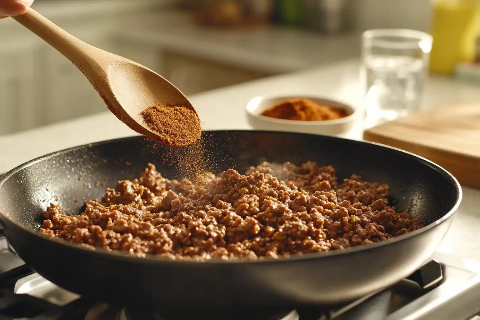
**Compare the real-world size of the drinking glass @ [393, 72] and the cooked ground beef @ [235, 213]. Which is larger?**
the cooked ground beef

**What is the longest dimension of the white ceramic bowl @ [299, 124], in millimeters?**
97mm

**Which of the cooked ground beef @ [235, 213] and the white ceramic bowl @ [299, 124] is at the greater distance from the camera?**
the white ceramic bowl

